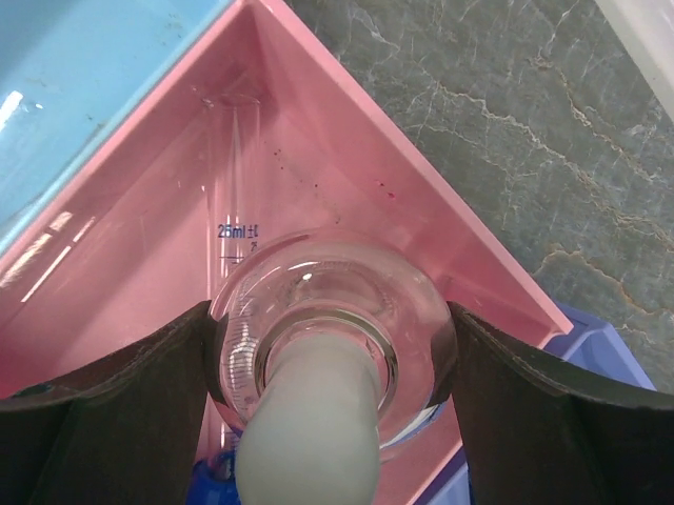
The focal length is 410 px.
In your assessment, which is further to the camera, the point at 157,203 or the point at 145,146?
the point at 157,203

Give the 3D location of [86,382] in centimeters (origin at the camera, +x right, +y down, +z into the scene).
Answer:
(-4.8, 2.5, 7.9)

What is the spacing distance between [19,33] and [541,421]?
0.644 feet

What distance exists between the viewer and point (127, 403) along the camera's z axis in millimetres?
80

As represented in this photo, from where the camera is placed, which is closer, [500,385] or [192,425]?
[500,385]

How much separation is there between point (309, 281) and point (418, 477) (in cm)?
9.0

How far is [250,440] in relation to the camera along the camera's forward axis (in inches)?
2.89

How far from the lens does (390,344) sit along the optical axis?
0.114m

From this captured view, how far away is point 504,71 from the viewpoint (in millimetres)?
202

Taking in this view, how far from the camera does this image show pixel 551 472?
7.2cm

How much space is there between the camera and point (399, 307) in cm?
11.9

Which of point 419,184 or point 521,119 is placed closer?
point 419,184

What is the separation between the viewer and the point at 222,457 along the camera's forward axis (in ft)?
0.641

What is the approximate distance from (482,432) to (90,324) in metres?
0.154

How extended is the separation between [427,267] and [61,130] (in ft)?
0.546

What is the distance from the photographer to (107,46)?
0.499ft

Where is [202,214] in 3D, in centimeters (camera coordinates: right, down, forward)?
(-5.6, -1.7, 17.3)
